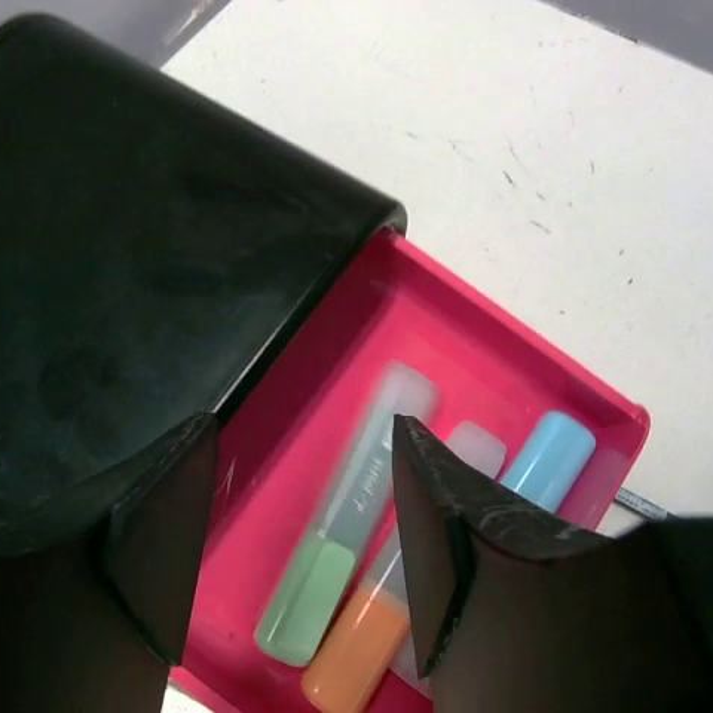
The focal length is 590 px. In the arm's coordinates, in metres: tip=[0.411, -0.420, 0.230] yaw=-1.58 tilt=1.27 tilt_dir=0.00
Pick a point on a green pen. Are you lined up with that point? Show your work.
Green pen: at (323, 565)
Where the gripper would land if it went straight down: (322, 487)
Offset right in the image ~ 0.001 m
Offset up in the image ~ -0.030 m
Image right, in the arm's axes = (cos(yaw), sin(yaw)) = (cos(-1.58), sin(-1.58)) = (-0.009, -1.000)
Image up, in the arm's axes = (-sin(yaw), cos(yaw)) = (1.000, -0.009)
Move = offset right * image right + offset up * image up = 0.001 * (-0.009, -1.000) + (-0.030) * (1.000, -0.009) = (-0.030, -0.001) m
Goal = tip + move = (0.411, -0.420) + (-0.030, -0.001) = (0.381, -0.421) m
Distance to move = sqrt((-0.030)**2 + (-0.001)**2) = 0.030 m
Lined up (within 0.02 m)? 0.030 >= 0.02, so no
